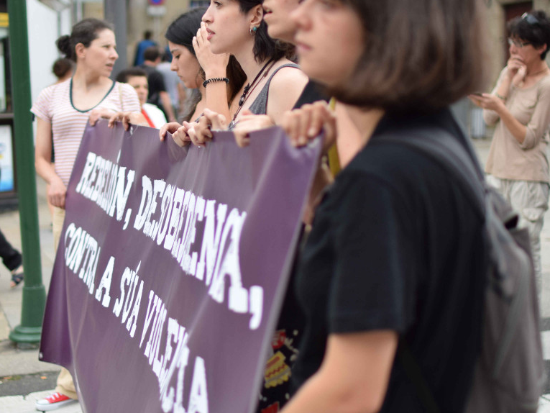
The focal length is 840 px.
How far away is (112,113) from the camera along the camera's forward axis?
362 centimetres

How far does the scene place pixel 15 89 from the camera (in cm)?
576

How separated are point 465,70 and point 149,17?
32.2m

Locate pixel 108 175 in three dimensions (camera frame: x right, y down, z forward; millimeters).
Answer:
(-663, -122, 3298)

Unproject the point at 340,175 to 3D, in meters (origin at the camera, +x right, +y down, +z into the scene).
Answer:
(0.10, -0.05, 1.35)

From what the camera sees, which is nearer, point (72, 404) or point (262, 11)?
point (262, 11)

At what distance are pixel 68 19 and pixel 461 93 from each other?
17966mm

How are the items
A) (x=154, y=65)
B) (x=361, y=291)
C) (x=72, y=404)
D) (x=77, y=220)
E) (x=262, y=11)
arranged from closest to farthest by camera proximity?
(x=361, y=291)
(x=262, y=11)
(x=77, y=220)
(x=72, y=404)
(x=154, y=65)

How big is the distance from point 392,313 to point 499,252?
0.79ft

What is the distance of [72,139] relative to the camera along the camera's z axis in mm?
4883

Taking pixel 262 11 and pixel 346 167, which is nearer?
pixel 346 167

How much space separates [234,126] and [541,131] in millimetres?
3688

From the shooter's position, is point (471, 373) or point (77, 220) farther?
point (77, 220)

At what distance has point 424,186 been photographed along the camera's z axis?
52.0 inches

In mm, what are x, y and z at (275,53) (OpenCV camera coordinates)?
(1, -491, 2710)

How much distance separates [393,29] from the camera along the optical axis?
4.47 ft

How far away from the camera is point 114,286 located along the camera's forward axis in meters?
2.80

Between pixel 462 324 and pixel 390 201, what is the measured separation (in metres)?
0.26

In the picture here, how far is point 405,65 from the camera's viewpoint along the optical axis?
1.36 metres

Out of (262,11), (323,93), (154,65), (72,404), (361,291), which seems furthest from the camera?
(154,65)

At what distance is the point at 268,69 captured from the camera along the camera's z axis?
8.85 feet

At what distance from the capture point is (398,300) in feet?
4.20

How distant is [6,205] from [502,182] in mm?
8330
